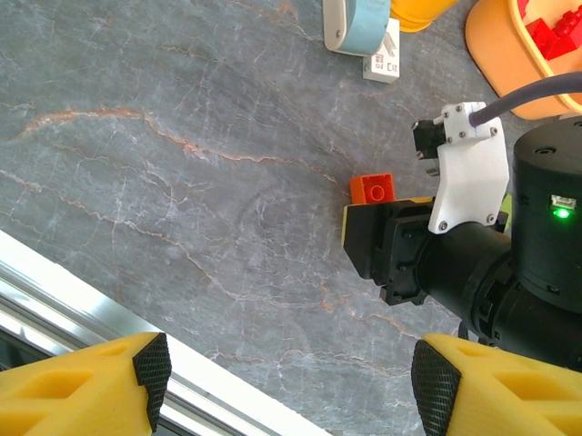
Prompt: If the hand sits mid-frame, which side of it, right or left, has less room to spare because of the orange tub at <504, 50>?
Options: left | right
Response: right

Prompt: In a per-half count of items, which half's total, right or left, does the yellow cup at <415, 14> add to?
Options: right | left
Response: right

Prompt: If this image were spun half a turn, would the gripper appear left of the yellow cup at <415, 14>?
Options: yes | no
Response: no

